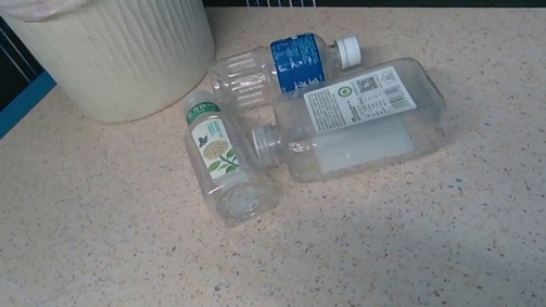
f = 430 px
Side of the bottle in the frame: right.
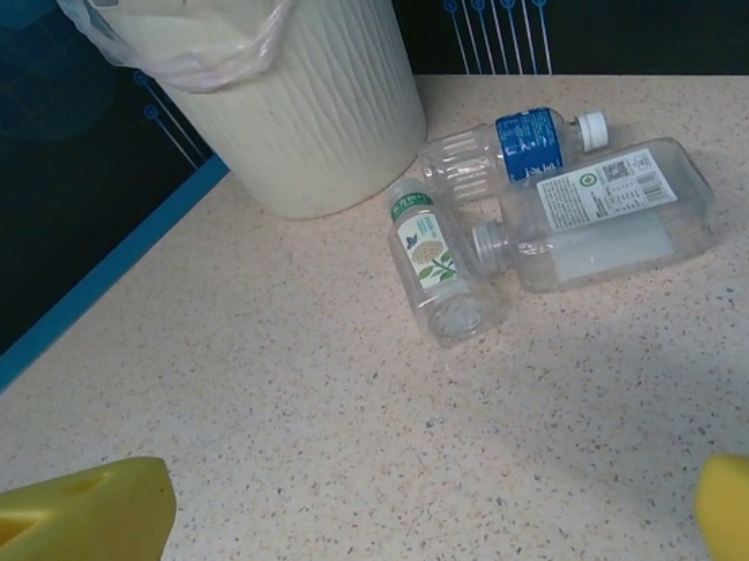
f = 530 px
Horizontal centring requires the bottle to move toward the left.
